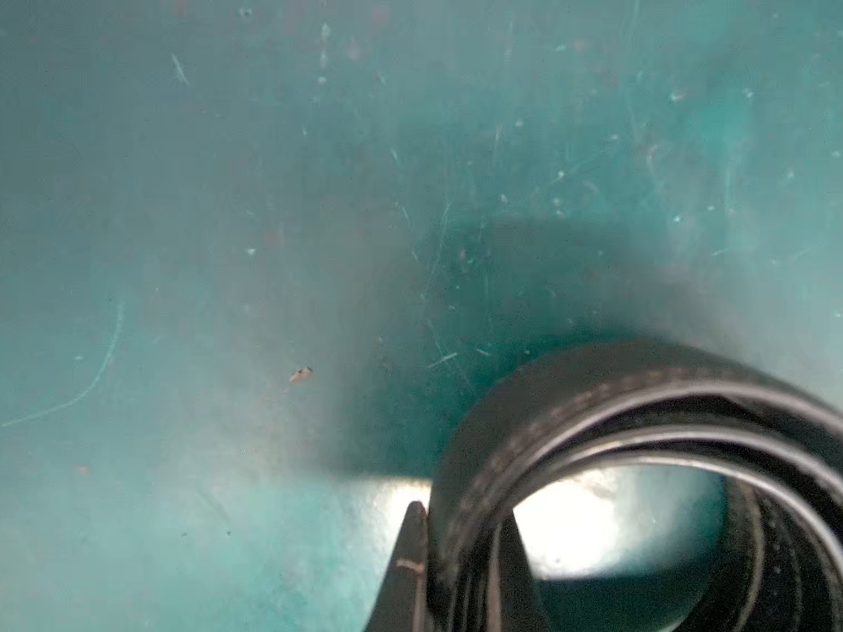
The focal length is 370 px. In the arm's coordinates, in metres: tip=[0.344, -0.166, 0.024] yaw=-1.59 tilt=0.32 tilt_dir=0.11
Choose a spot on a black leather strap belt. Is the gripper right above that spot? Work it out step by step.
Black leather strap belt: pixel (840, 578)
Going straight down, the gripper lands at: (439, 531)
Offset right in the picture: about 0.100 m
Offset up in the picture: about -0.009 m
Picture right, in the arm's axes = (cos(yaw), sin(yaw)) = (cos(-1.59), sin(-1.59)) = (-0.019, -1.000)
Picture up, in the arm's axes = (-sin(yaw), cos(yaw)) = (1.000, -0.019)
Move = offset right * picture right + offset up * picture up = 0.100 * (-0.019, -1.000) + (-0.009) * (1.000, -0.019) = (-0.011, -0.100) m
Target = tip + move = (0.344, -0.166) + (-0.011, -0.100) = (0.333, -0.266) m
Distance to move = sqrt((-0.011)^2 + (-0.100)^2) = 0.101 m
Lined up (within 0.02 m)? 0.101 >= 0.02, so no
